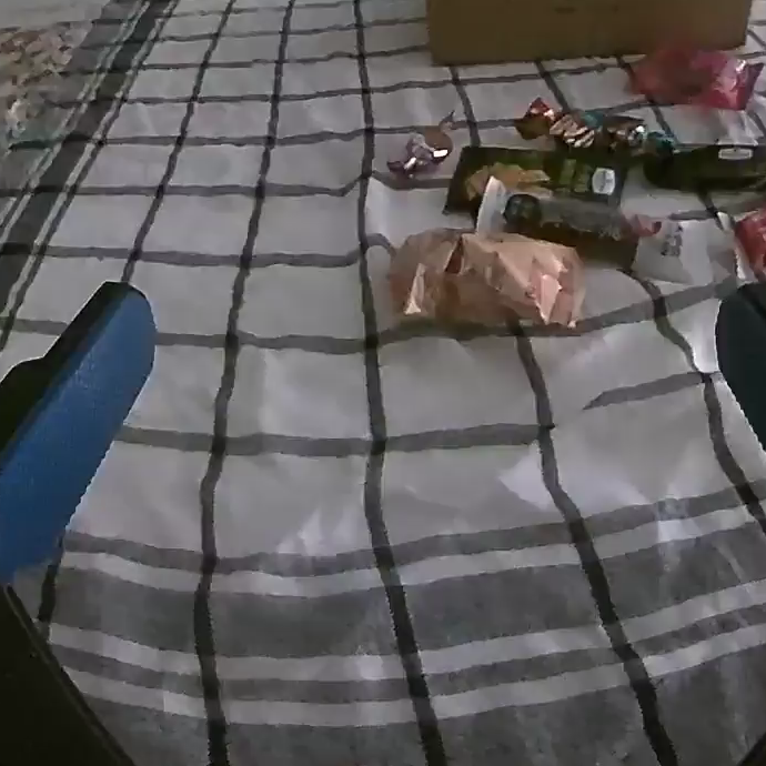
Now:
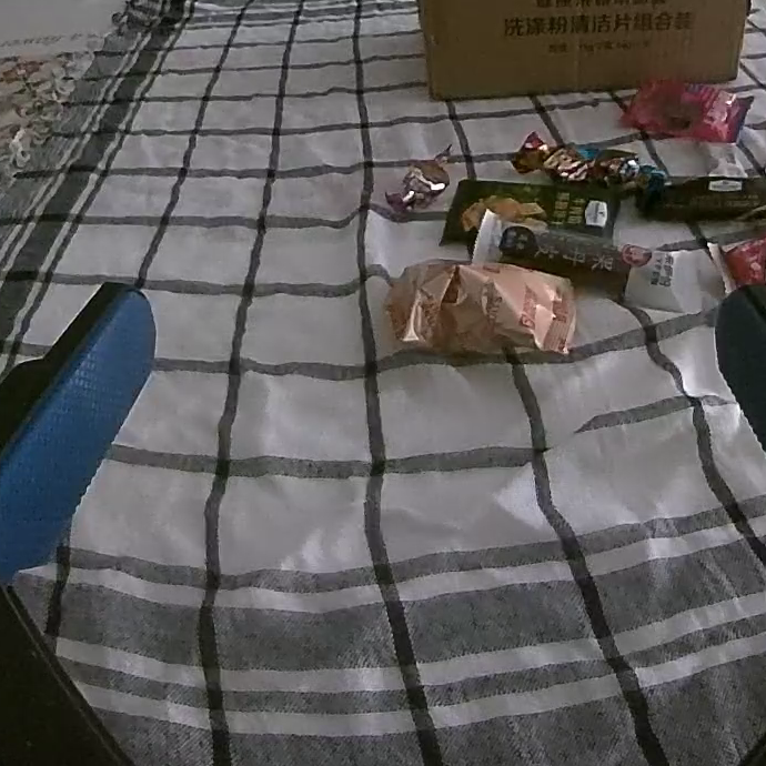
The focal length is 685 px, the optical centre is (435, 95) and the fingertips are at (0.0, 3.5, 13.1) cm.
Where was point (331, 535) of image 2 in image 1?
[330, 516]
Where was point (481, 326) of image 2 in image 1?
[485, 298]
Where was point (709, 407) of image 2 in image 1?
[721, 383]
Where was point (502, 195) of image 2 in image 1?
[507, 163]
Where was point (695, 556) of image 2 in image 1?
[706, 539]
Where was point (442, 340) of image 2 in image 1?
[445, 312]
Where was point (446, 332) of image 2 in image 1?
[449, 304]
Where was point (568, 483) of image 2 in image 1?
[576, 462]
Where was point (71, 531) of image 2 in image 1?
[69, 524]
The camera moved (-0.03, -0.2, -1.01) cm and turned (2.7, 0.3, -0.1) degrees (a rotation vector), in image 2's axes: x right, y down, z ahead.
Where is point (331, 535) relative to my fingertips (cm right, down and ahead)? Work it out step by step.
Same point in image 1: (330, 516)
Lens distortion: too large to triangulate
Estimated depth: about 19.8 cm
Right of the camera: about -3.6 cm
Down from the camera: about 15.1 cm
From the fingertips = (right, down, depth) - fingertips = (-3.6, 15.1, 19.8) - (0.0, 3.5, 13.1) = (-3.6, 11.6, 6.7) cm
Would closing now pinch that exact spot? no
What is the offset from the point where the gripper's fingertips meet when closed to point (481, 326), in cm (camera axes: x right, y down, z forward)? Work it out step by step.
Same point in image 1: (485, 298)
Lens distortion: small
With the camera's turn undone = (485, 298) rotated by (-2.7, -0.3, 0.1) degrees = (482, 334)
Shift in y = 334 - 326 = 8 px, too small to triangulate
Estimated depth: about 25.5 cm
Right of the camera: about 1.8 cm
Down from the camera: about 9.0 cm
From the fingertips = (right, down, depth) - fingertips = (1.8, 9.0, 25.5) - (0.0, 3.5, 13.1) = (1.8, 5.5, 12.4) cm
Would closing now pinch that exact spot? no
